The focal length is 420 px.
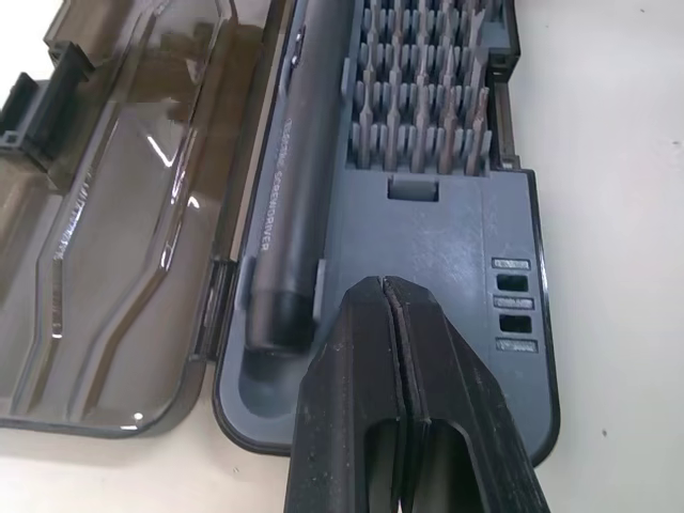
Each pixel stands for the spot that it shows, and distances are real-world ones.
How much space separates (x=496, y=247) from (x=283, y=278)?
2.15 inches

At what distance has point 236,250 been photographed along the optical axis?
4.89 inches

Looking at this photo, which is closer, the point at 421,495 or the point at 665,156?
the point at 421,495

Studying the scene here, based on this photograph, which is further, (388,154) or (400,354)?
(388,154)

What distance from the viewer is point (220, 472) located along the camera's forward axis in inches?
4.35

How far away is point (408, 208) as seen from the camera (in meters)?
0.114

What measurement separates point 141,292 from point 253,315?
4.6cm

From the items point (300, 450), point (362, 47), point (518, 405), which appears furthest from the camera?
point (362, 47)

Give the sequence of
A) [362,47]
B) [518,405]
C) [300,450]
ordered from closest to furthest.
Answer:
[300,450], [518,405], [362,47]

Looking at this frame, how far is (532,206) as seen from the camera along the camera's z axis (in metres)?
0.113

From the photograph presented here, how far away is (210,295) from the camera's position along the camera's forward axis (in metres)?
0.106

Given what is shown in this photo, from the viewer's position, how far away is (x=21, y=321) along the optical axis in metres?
0.119

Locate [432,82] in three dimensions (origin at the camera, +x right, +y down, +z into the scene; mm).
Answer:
(28, -54, 130)

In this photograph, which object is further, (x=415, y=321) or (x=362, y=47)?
(x=362, y=47)

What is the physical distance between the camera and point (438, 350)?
0.217 feet

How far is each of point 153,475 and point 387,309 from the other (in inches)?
3.16

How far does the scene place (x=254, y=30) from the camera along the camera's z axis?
161mm

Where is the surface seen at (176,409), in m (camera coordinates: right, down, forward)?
(-0.044, 0.040, 0.111)

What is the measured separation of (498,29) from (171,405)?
15.4cm

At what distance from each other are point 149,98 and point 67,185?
0.138 feet

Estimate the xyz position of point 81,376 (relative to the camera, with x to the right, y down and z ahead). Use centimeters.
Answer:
(-6.9, 3.2, 11.1)

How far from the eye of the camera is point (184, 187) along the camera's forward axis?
0.446 feet

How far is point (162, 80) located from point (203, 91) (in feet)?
0.058
